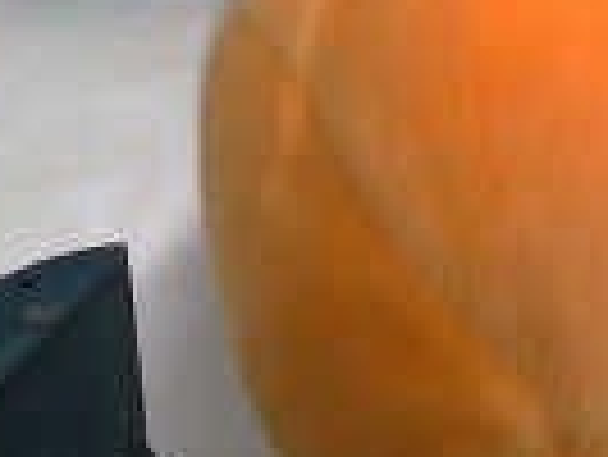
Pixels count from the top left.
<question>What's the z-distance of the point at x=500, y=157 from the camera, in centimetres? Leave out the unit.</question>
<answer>9.1</answer>
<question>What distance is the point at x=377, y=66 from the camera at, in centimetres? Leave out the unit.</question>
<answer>9.8</answer>
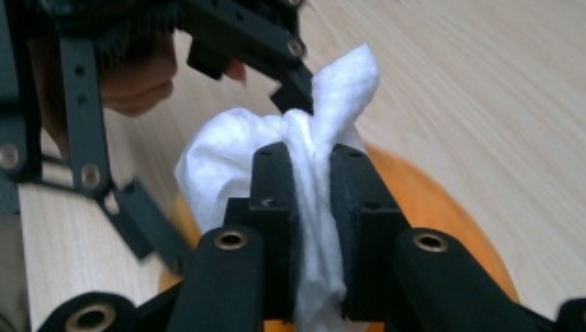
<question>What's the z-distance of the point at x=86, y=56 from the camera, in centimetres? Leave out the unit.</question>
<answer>12.4</answer>
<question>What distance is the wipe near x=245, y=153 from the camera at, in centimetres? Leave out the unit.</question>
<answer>8.8</answer>
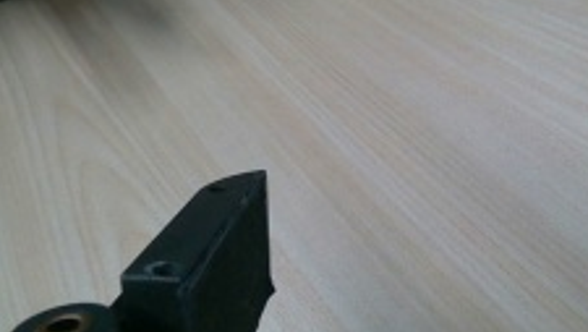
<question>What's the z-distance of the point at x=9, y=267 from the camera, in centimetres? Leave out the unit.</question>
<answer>20.3</answer>
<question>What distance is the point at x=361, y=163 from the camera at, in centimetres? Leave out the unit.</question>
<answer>17.4</answer>
